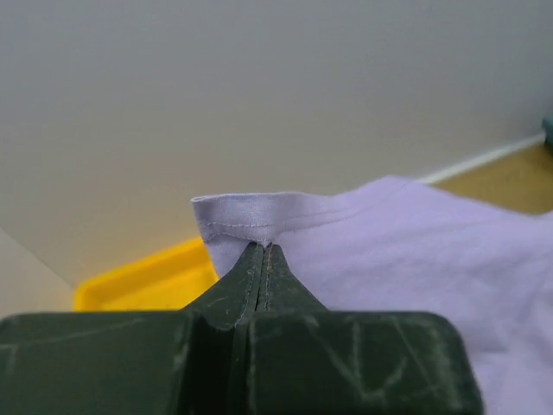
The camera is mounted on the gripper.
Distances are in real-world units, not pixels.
Q: Distance from the spot at <71, 95> to the spot at <446, 166>?
A: ~66.5 cm
Q: checking depth order, the spot at <169, 288> or the spot at <71, 95> nearer the camera?
A: the spot at <71, 95>
Q: In terms of distance from the camera, by what margin does the spot at <255, 40> exceed the spot at <362, 386>?
A: ~36.9 cm
Q: Would you say the spot at <441, 55> sits under 30 cm away from the camera?
A: no
Q: The spot at <362, 386> and the spot at <255, 40>: distance?
A: ~43.0 cm
Q: Has the spot at <206, 75> got more than 50 cm of space between it and the camera?
A: no
